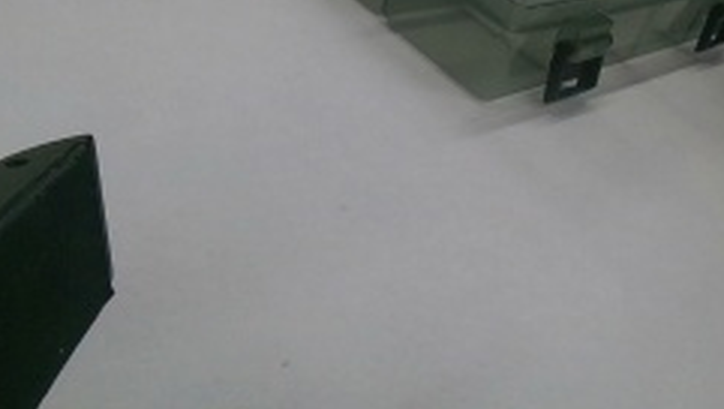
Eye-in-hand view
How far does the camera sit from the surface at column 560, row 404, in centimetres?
15.7 centimetres
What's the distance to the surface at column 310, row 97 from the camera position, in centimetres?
22.3 centimetres
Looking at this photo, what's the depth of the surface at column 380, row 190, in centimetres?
19.7 centimetres
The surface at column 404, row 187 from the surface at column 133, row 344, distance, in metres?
0.091 metres
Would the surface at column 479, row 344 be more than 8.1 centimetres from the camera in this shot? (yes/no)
Yes
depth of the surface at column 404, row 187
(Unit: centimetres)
20.0 centimetres
